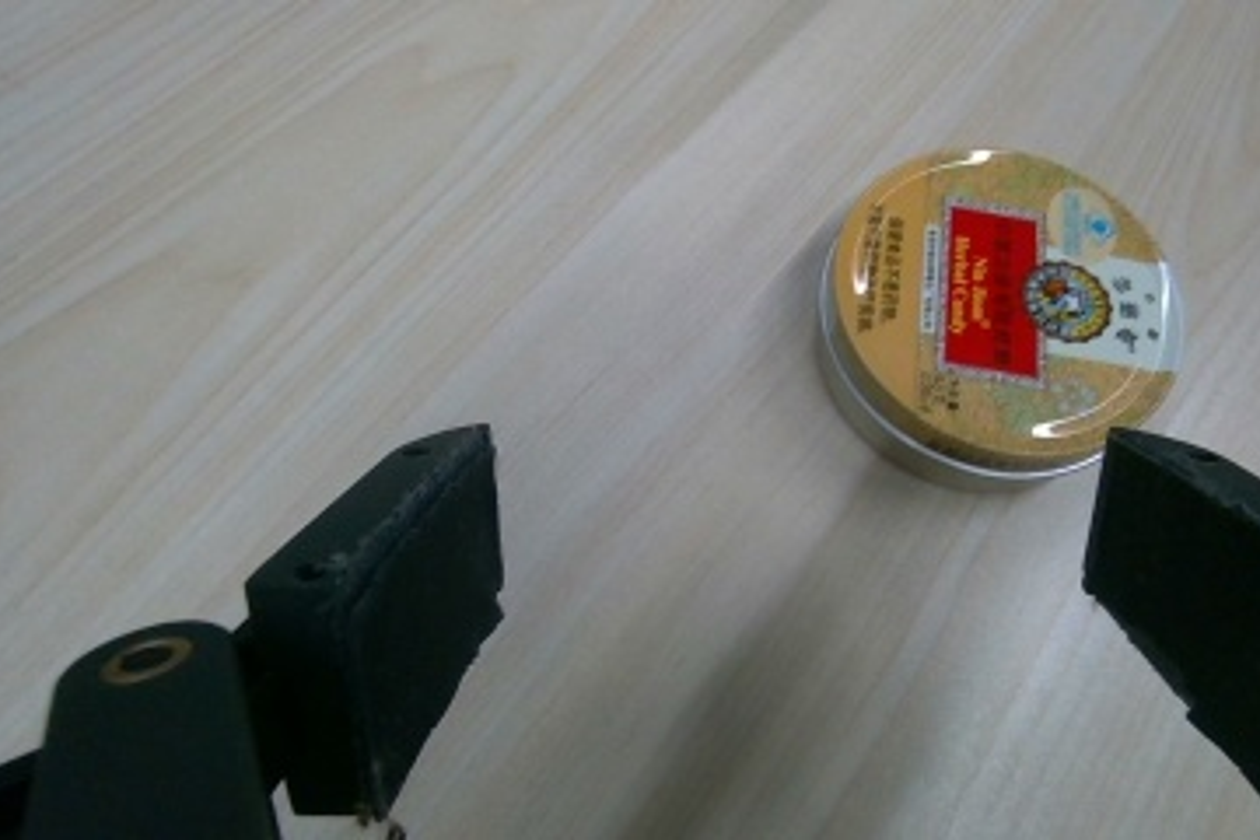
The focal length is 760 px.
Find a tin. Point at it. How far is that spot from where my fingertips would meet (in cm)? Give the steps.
Where the fingertips would meet: at (793, 470), depth ≈ 11.4 cm
Tin: at (999, 313), depth ≈ 14.6 cm
Ahead = object depth − fingertip depth = 14.6 − 11.4 = 3.2 cm
Right of the fingertips ≈ 4.3 cm
Down from the fingertips ≈ -2.8 cm
Total distance = √(ahead² + right² + down²) = √(3.2² + 4.3² + (-2.8)²) = 6.0 cm
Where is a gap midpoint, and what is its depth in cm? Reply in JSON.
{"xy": [845, 621], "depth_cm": 14.6}
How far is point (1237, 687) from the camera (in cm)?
7.3
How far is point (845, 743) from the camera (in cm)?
13.8
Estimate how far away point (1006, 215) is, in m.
0.155
